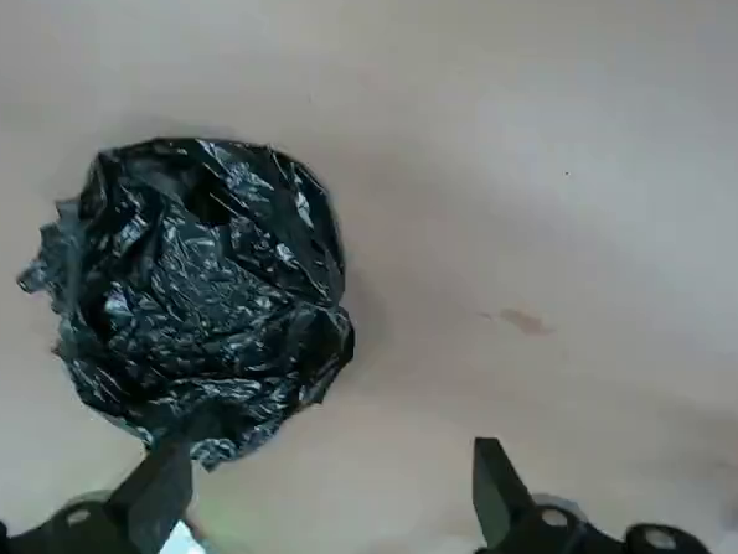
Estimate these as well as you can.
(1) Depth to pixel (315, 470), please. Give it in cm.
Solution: 68 cm
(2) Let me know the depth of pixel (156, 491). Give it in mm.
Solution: 116 mm
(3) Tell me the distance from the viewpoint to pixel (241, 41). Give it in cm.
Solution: 46 cm
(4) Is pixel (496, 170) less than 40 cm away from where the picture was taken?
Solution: no
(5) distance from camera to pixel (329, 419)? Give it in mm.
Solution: 648 mm
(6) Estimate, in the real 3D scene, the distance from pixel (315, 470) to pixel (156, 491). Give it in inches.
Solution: 24 in
